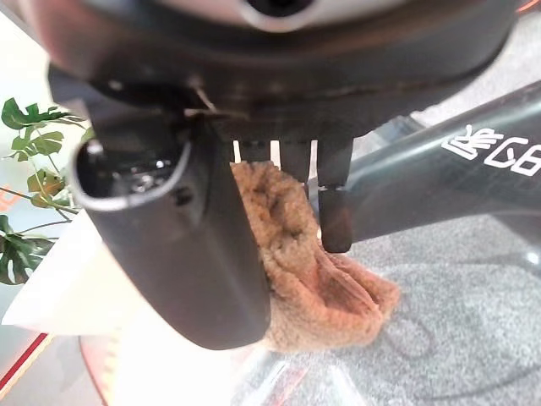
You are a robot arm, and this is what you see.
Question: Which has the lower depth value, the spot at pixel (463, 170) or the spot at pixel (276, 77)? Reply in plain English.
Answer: Pretty sure it's the spot at pixel (276, 77).

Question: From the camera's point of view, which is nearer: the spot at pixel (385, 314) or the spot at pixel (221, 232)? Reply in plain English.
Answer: That would be the spot at pixel (221, 232).

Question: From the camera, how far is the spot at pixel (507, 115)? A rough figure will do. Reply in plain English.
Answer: Close to 0.14m.

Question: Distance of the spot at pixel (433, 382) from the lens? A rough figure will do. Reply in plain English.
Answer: Around 0.33m.

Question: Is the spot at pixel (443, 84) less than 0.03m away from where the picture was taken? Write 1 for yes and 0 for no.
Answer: 0

